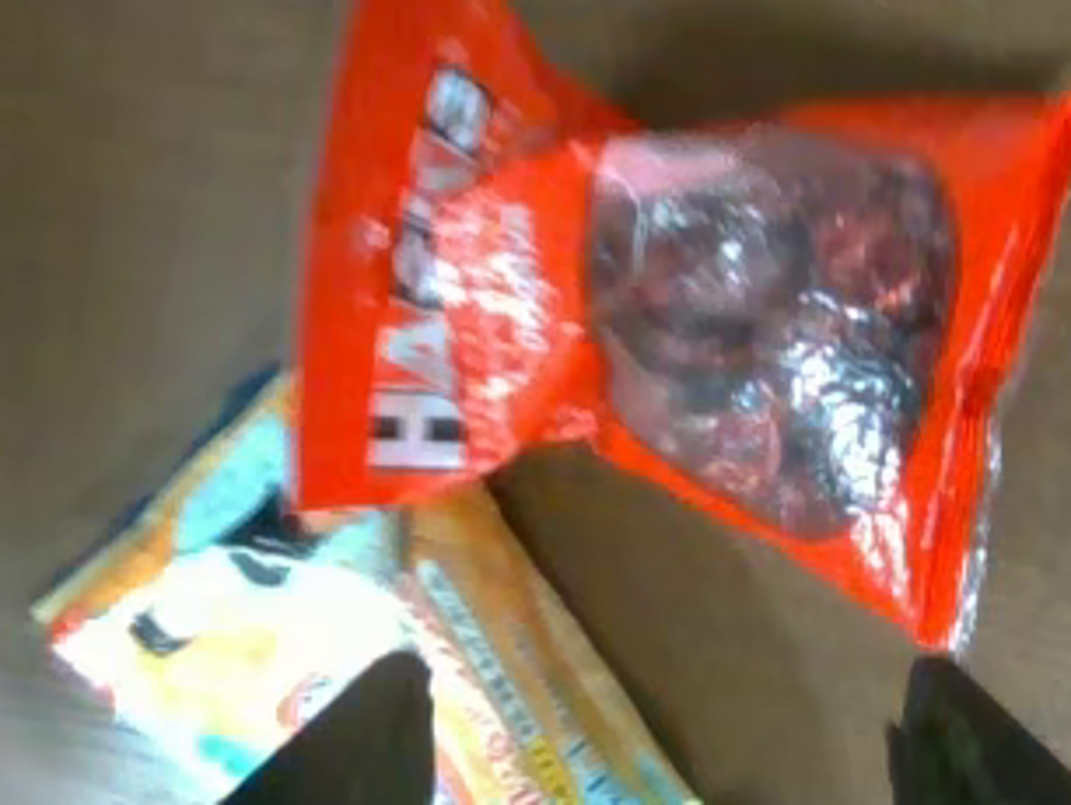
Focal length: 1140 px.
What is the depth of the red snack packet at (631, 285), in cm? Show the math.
True size ≈ 14.1 cm
Endpoints: (316, 215), (1013, 370)
Apparent size = √((1013 − 316)² + (370 − 215)²) = 714 px
Distance = focal length × true size / apparent size = 1140 × 14.1 / 714 = 22.5 cm
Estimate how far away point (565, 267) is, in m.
0.229
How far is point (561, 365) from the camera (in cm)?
23.3
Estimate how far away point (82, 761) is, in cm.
33.4
